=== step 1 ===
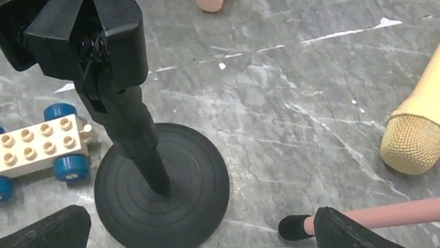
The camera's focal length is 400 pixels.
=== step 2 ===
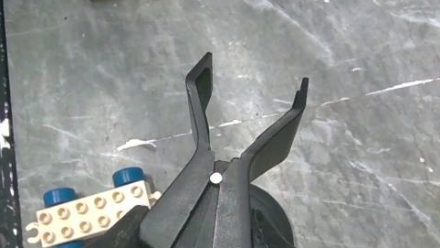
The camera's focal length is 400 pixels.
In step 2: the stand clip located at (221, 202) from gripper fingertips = 2.4 centimeters
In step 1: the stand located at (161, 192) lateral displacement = left: 3.5 centimeters
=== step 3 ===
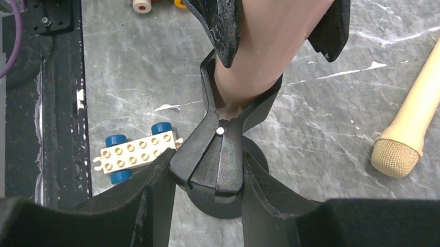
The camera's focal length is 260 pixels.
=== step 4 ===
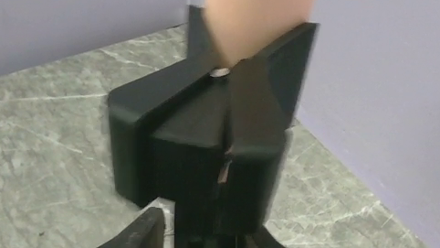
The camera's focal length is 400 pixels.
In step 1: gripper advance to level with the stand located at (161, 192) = 10.2 centimeters
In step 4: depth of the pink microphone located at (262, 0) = 10.7 centimeters
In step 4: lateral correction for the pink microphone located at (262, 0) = right: 1.9 centimeters
